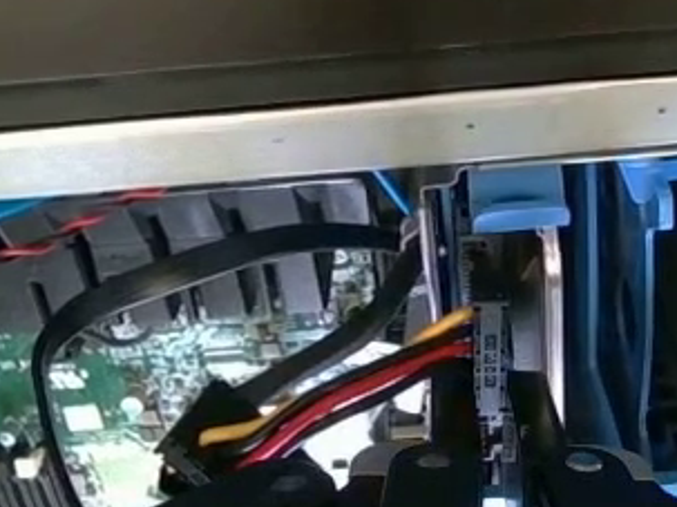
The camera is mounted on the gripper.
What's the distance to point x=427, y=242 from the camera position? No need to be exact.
Roughly 0.15 metres from the viewpoint.
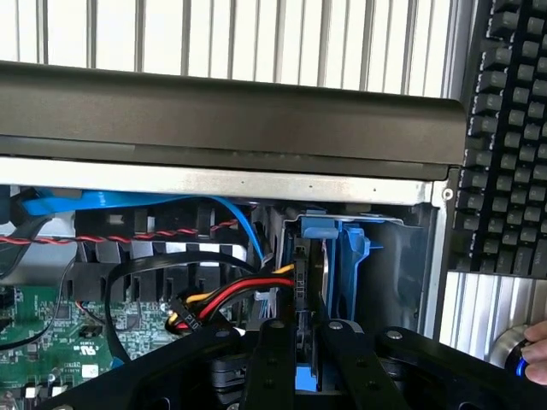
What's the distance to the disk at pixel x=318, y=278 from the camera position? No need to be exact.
Roughly 0.16 metres from the viewpoint.
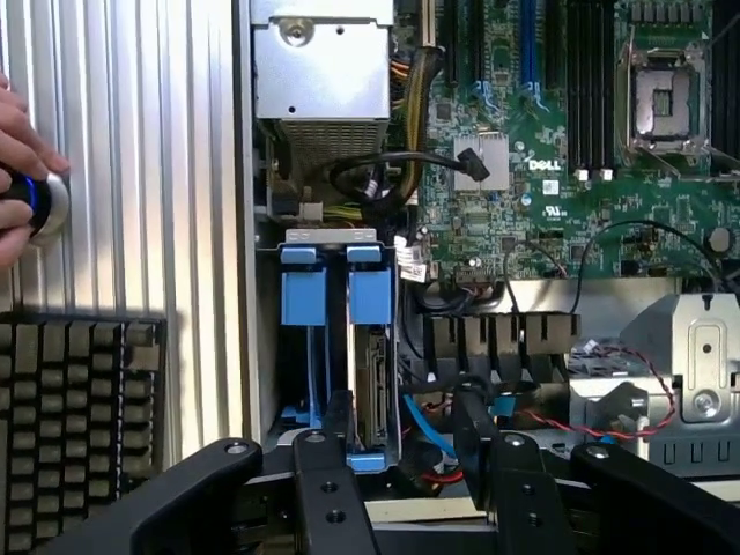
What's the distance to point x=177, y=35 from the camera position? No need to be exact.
Roughly 0.37 metres from the viewpoint.
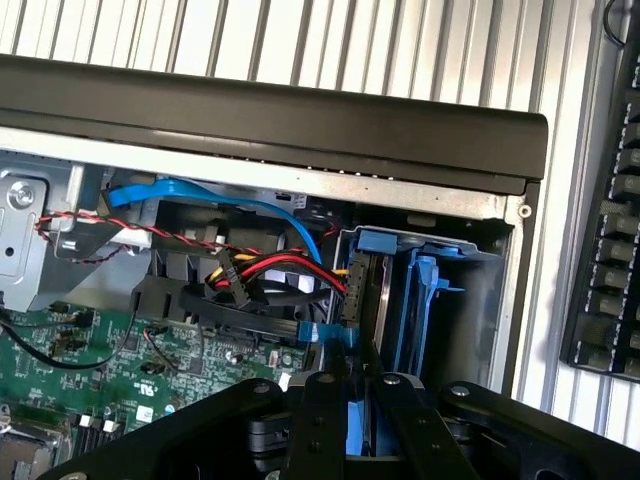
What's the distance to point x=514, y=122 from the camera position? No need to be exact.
Roughly 0.15 metres from the viewpoint.
